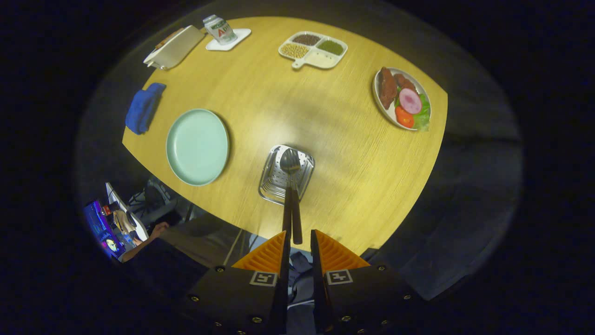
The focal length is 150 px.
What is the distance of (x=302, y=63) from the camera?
260 millimetres

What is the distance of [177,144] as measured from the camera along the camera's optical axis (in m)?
0.300

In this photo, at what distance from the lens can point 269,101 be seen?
11.66 inches

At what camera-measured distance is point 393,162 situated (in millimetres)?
318

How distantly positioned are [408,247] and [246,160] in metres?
0.653

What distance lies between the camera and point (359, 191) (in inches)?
13.10

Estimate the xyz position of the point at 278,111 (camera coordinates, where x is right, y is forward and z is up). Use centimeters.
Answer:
(-5.0, 30.1, 15.2)

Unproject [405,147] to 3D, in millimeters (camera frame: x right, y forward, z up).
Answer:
(255, 309, 75)

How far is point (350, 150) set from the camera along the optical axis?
0.314 meters

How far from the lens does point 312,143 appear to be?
0.313m

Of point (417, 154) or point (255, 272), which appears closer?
point (255, 272)

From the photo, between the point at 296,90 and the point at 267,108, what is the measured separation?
78 millimetres

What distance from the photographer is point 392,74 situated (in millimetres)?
239

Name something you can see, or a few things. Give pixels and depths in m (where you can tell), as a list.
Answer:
- round pale-green plate (197, 145): 0.309 m
- polished metal spoon bowl (289, 161)

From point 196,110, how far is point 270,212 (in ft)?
1.105

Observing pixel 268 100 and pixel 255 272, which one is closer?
pixel 255 272

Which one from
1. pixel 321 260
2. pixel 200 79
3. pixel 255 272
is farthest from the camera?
pixel 200 79

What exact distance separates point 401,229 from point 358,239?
16.3 cm
